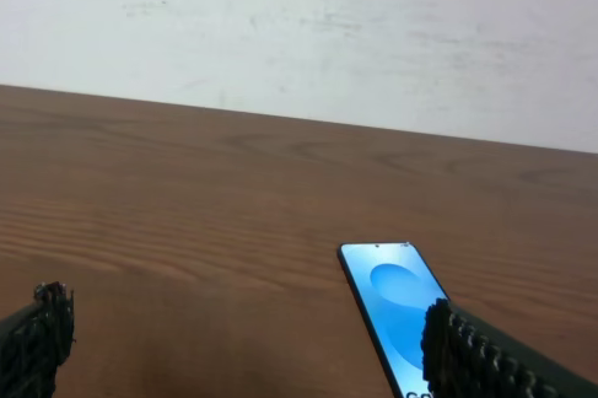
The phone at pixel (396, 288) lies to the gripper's right.
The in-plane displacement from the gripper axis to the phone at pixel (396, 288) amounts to 12.2 cm to the right and 14.7 cm down.
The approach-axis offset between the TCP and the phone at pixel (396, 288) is 18.4 cm.
